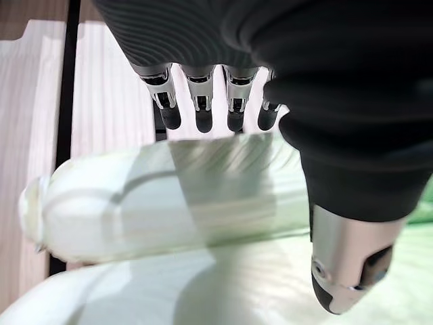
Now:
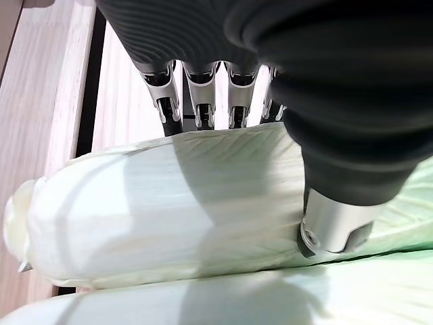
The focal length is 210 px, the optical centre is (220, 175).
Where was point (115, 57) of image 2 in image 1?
[87, 85]
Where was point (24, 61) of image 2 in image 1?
out of view
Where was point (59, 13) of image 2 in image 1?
[29, 46]
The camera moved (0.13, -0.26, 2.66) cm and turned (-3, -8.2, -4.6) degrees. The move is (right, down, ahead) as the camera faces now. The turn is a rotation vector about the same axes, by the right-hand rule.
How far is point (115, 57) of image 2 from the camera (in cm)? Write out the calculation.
Match in image 1: (87, 85)
Lens distortion: small
Corrected for the turn = (87, 85) rotated by (3, 8.2, 4.6) degrees = (131, 70)
Parallax in x = 131 - 115 = 16 px
Pixels from centre = 131 - 220 = -89 px
Depth = (focal length * move right - pixels from centre * move ahead) / parallax = (210 * 0.13 - (-89) * 2.66) / 16 = (27.3 - (-236.74)) / 16 = 264.04 / 16 = 16.5 cm
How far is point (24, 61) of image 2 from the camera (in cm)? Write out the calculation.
Match in image 1: out of view, so can't triangulate
Estimated depth: about 15.6 cm
